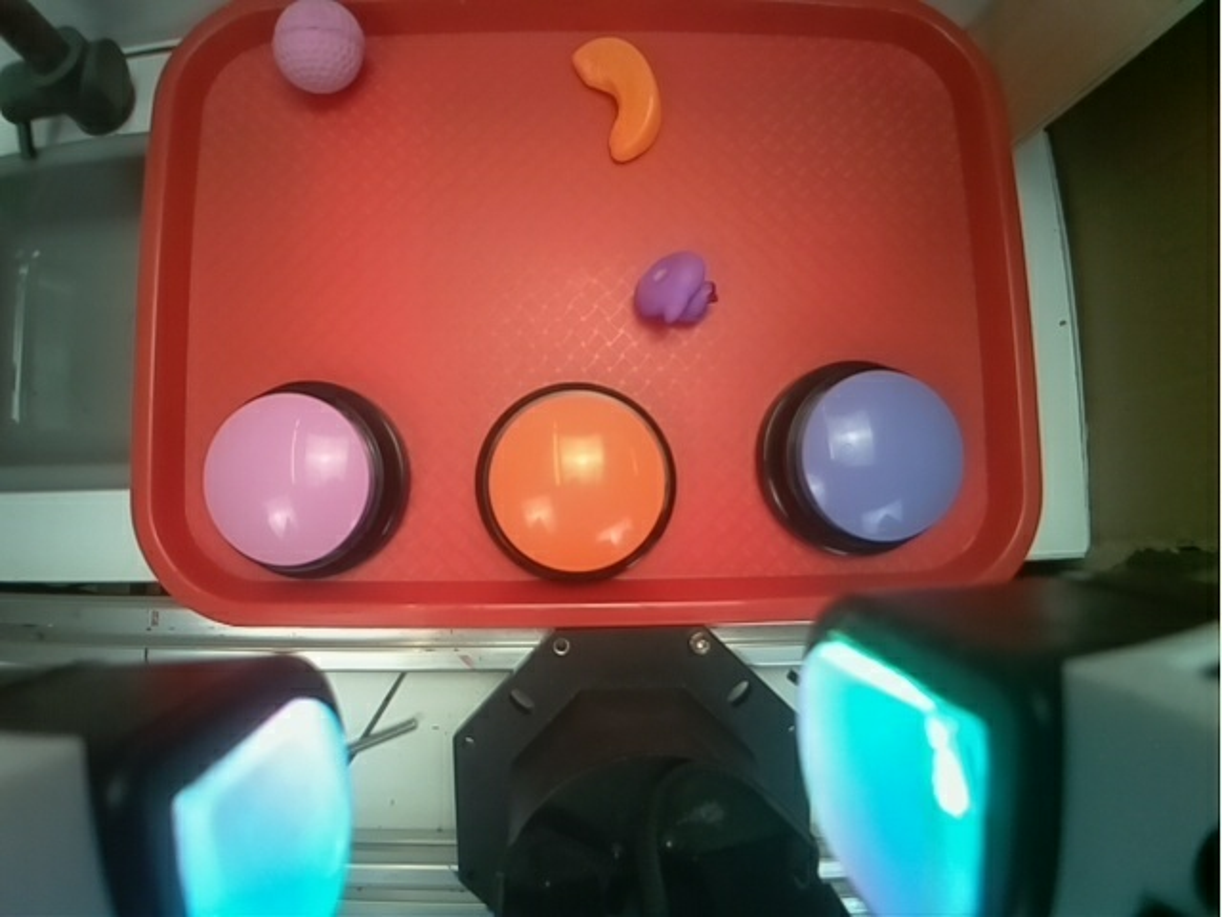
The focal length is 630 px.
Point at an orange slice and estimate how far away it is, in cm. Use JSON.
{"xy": [621, 96], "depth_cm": 28.8}
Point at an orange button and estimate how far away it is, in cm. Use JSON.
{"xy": [573, 480], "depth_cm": 25.0}
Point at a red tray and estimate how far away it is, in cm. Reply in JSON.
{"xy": [384, 232], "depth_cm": 29.5}
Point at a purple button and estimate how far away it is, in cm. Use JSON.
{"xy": [875, 455], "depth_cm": 25.4}
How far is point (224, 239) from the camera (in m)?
0.29
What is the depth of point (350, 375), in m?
0.29
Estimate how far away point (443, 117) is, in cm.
29.9
